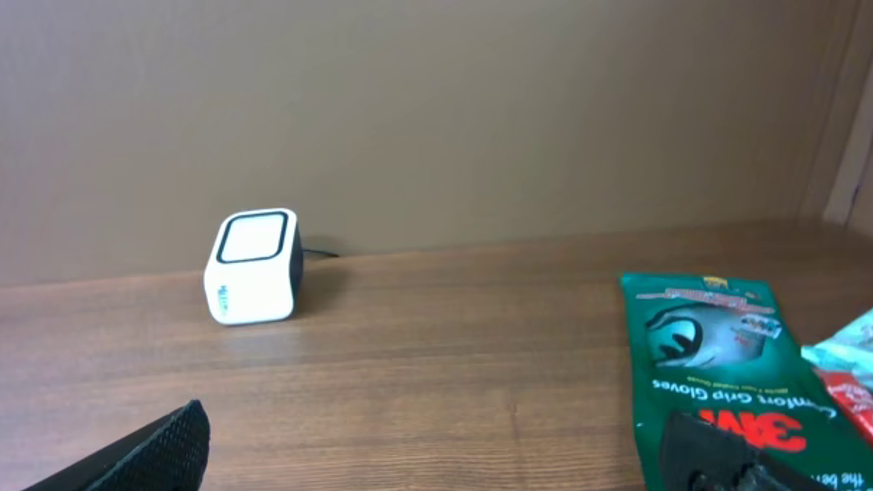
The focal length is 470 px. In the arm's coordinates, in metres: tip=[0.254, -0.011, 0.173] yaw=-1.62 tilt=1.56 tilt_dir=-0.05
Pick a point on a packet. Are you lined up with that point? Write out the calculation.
Packet: at (722, 370)
Spot straight below the gripper: below the picture
Gap right in the picture ≈ 0.204 m
Gap up in the picture ≈ 0.211 m
Picture right, in the arm's axes = (cos(yaw), sin(yaw)) = (cos(-1.62), sin(-1.62)) = (-0.049, -0.999)
Picture up, in the arm's axes = (-sin(yaw), cos(yaw)) = (0.999, -0.049)
Move = gap right × picture right + gap up × picture up = 0.204 × (-0.049, -0.999) + 0.211 × (0.999, -0.049) = (0.201, -0.214) m
New position = tip + move = (0.254, -0.011) + (0.201, -0.214) = (0.455, -0.225) m
Length of the move = √(0.201² + (-0.214)²) = 0.294 m
Lined up (within 0.02 m)? 0.294 ≥ 0.02, so no
